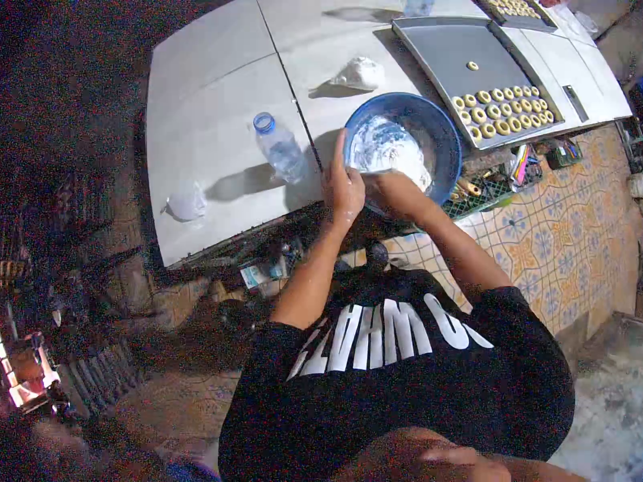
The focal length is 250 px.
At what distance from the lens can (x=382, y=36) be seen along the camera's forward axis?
1.646 feet

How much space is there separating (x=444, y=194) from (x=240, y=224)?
1.611ft

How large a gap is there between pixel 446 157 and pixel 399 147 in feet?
0.381

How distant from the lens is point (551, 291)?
1261mm

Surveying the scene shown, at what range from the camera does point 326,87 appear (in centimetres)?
55.0

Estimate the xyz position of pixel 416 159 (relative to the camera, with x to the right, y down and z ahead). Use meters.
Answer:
(0.212, -0.186, 0.510)

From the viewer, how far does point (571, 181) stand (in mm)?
1197

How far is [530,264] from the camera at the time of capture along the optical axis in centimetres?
130.4

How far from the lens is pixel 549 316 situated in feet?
4.193

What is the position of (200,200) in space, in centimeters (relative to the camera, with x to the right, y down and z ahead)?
(-30.4, -9.9, 55.8)

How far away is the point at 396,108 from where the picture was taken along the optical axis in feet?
1.557

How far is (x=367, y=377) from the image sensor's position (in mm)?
253

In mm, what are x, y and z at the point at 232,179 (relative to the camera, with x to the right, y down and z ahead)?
(-229, -157, 591)

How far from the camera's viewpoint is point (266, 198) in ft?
1.868
